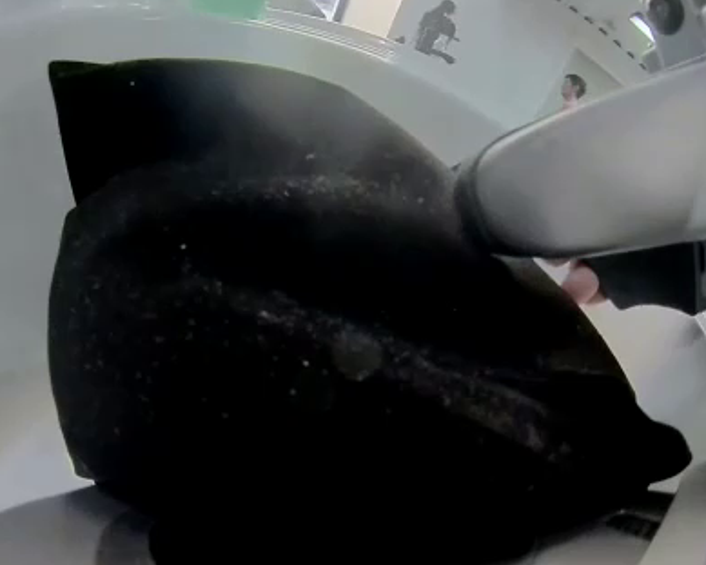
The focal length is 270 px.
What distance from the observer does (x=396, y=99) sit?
191 mm

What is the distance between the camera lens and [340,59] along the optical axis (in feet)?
0.609

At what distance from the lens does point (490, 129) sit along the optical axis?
0.604 feet

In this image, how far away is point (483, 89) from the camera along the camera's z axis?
205 mm

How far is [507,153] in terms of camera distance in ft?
0.160
